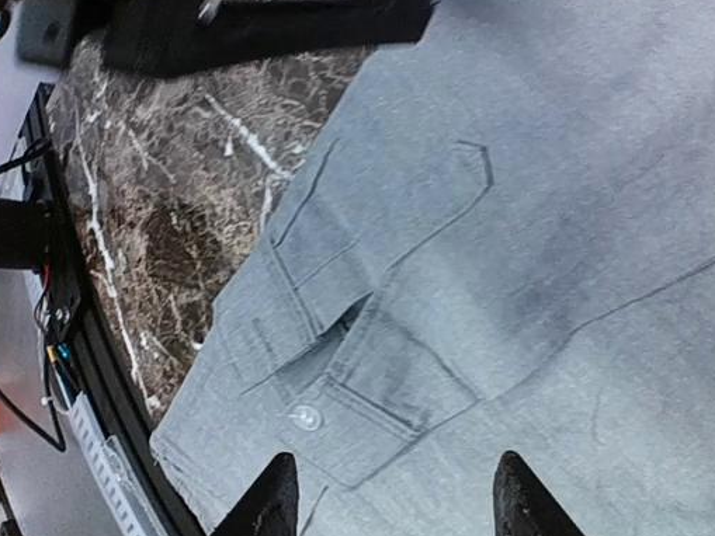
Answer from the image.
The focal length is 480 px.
The gripper is, relative to the white button near [305, 416] in this image, on the right.
Since the grey cloth near [558, 240] won't move, the white button near [305, 416] must go to the right in the image to meet it.
Considering only the image's vertical axis, the way the grey cloth near [558, 240] lies from the white button near [305, 416] is up.
